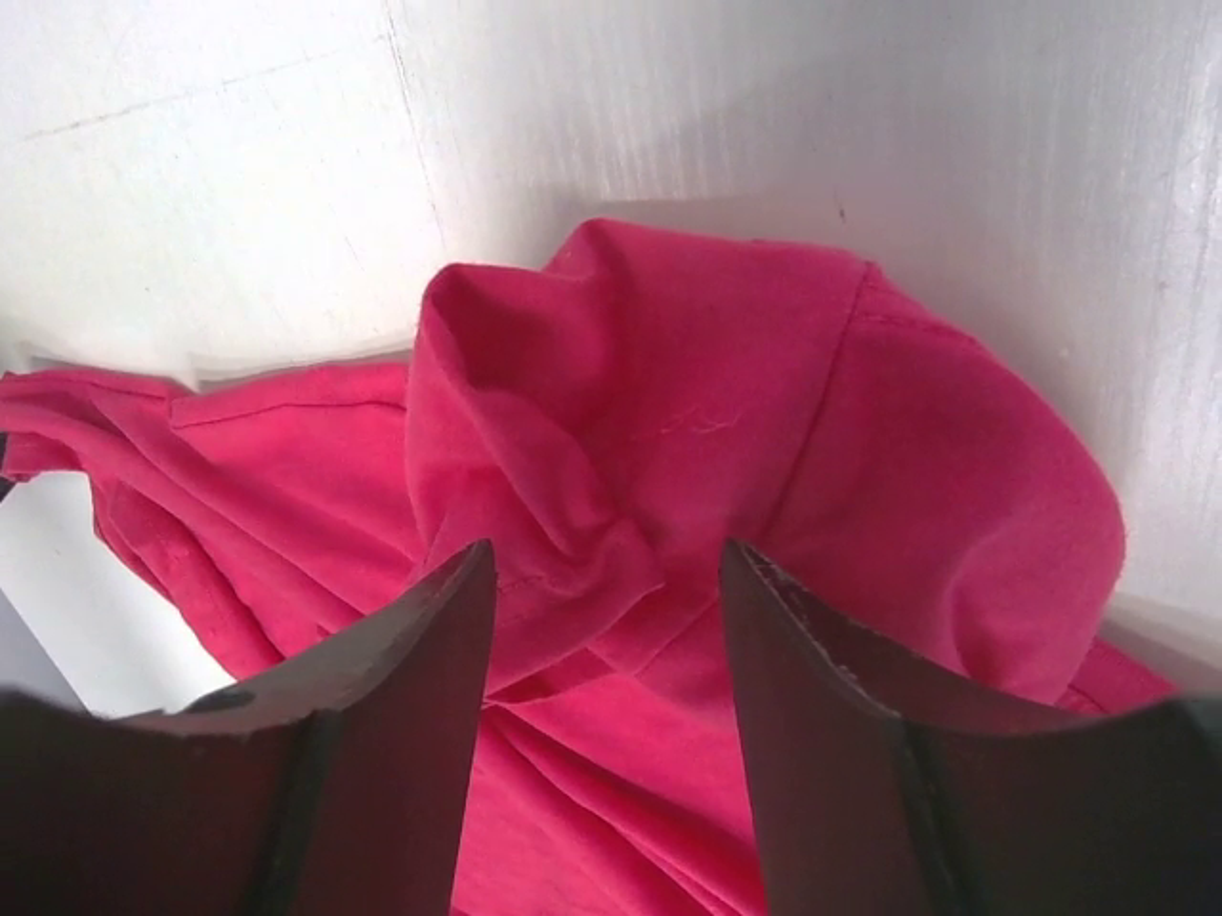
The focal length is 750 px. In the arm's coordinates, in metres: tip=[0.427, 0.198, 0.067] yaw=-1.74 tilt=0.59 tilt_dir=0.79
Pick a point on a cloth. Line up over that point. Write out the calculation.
Cloth: at (638, 401)
Spot straight below the gripper: (606, 556)
Offset right in the picture ≈ -0.002 m
Offset up in the picture ≈ 0.026 m
Picture right, in the arm's axes = (cos(yaw), sin(yaw)) = (cos(-1.74), sin(-1.74)) = (-0.168, -0.986)
Picture up, in the arm's axes = (-sin(yaw), cos(yaw)) = (0.986, -0.168)
Move = offset right × picture right + offset up × picture up = -0.002 × (-0.168, -0.986) + 0.026 × (0.986, -0.168) = (0.026, -0.002) m
Target = tip + move = (0.427, 0.198) + (0.026, -0.002) = (0.453, 0.196) m
Distance to move = √(0.026² + (-0.002)²) = 0.026 m
Already lined up (within 0.02 m)? 0.026 ≥ 0.02, so no
